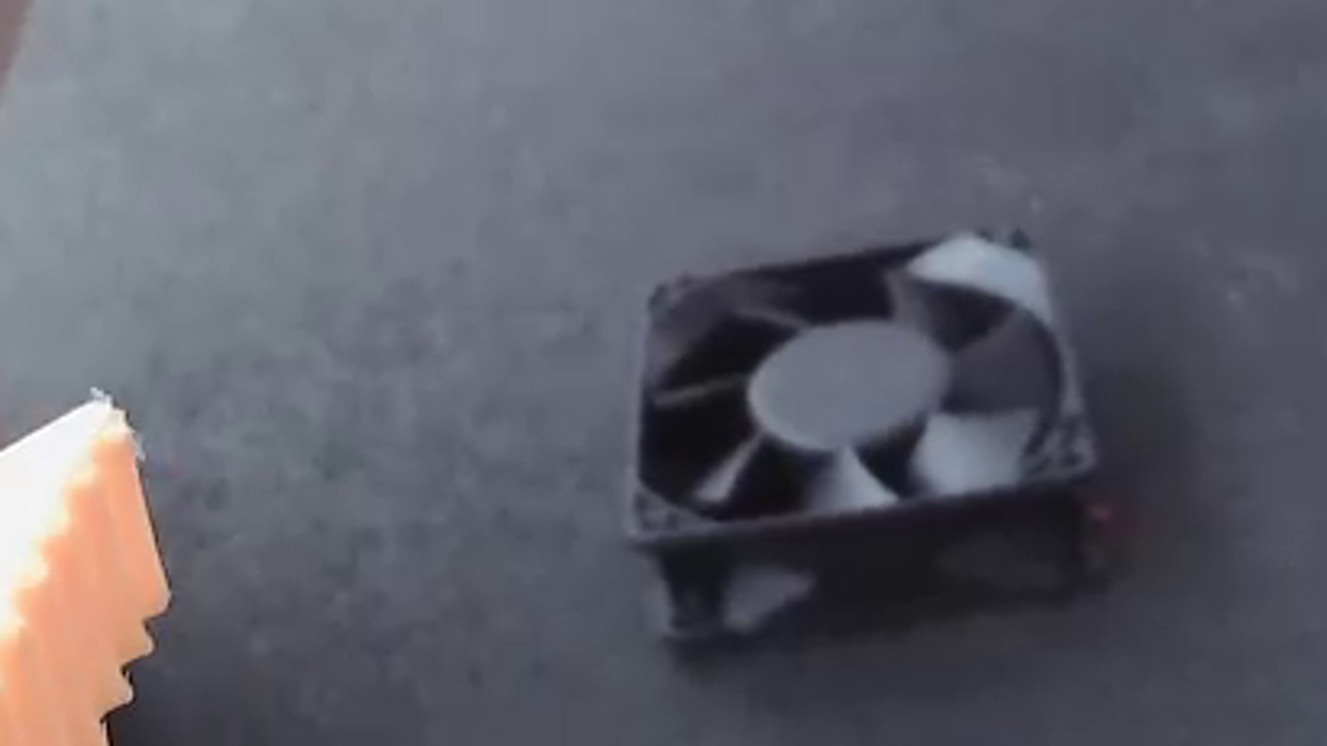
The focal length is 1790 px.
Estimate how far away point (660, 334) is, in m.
0.403
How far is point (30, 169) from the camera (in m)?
0.607
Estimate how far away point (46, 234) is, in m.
0.563
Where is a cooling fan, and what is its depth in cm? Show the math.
Pixel: (866, 431)
Endpoints: (634, 466), (1082, 403)
Size in pixels = sqrt((1082 - 634)^2 + (466 - 403)^2) = 452 px
Actual size ≈ 9.3 cm
Distance = focal length * actual size / size in pixels = 1790 * 9.3 / 452 = 36.8 cm
